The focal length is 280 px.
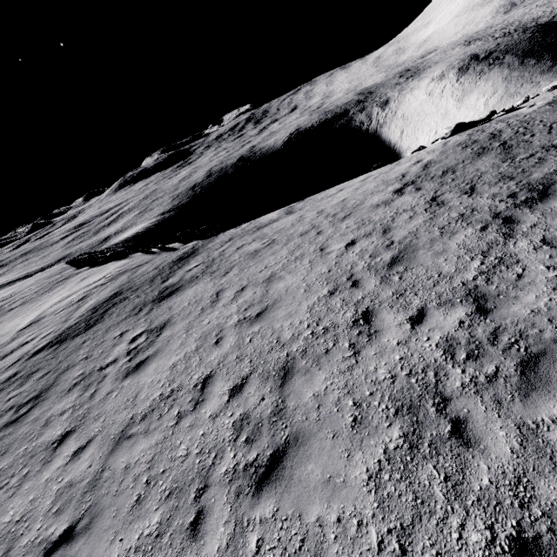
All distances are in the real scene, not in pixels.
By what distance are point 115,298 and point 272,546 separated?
557 inches

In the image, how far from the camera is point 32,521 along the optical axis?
5488mm

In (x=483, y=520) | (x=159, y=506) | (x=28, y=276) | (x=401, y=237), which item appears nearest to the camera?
(x=483, y=520)

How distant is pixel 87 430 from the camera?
704 centimetres

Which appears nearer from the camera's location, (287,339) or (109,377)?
(287,339)

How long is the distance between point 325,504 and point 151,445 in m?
3.88

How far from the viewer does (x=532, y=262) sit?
571 cm

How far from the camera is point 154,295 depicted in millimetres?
12711

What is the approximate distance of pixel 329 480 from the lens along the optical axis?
158 inches

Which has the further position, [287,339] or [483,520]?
[287,339]

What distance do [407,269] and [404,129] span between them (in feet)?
263

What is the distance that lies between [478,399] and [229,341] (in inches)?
219

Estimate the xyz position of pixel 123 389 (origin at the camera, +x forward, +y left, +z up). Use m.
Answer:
(7.83, 4.37, -3.12)

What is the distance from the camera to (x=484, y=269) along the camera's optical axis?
607cm

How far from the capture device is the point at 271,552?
3635mm

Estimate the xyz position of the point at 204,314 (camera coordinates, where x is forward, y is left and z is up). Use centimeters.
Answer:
(943, 252, -122)

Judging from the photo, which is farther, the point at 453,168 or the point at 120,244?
the point at 120,244

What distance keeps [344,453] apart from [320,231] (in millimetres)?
8238

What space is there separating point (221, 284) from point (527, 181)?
10315 mm

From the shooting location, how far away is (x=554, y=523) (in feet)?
9.50

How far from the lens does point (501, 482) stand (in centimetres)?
330

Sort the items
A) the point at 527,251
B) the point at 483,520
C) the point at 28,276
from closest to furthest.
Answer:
1. the point at 483,520
2. the point at 527,251
3. the point at 28,276

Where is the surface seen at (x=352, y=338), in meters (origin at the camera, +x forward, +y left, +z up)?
(5.98, -1.58, -1.30)
